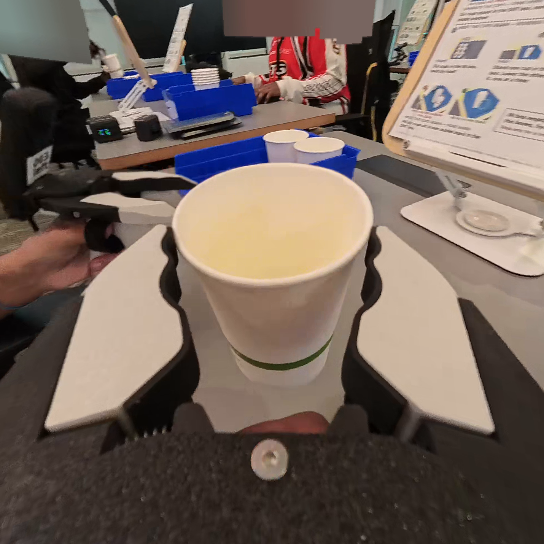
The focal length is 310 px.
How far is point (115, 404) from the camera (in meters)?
0.063

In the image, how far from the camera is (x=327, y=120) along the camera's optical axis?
995mm

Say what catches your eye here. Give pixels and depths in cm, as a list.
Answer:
- grey worktop [541,337]: 32.6 cm

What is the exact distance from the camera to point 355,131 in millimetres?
1422

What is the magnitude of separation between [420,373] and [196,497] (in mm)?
49

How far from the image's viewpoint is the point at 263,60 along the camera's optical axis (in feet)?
14.710

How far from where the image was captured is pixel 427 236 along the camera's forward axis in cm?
48.2

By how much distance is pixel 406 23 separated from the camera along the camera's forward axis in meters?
2.950

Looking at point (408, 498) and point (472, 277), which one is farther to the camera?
point (472, 277)

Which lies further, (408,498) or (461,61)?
(461,61)

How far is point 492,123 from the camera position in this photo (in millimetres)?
362

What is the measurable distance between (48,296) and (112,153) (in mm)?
483

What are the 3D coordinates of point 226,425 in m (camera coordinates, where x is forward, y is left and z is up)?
(0.282, 0.040, -0.133)

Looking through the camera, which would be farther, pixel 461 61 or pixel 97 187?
pixel 461 61

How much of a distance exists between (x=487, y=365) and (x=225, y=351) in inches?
11.69

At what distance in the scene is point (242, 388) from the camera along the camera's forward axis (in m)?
0.308

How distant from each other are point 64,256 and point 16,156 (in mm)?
106

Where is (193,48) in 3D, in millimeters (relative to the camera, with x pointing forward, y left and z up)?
(3438, 932, 2677)
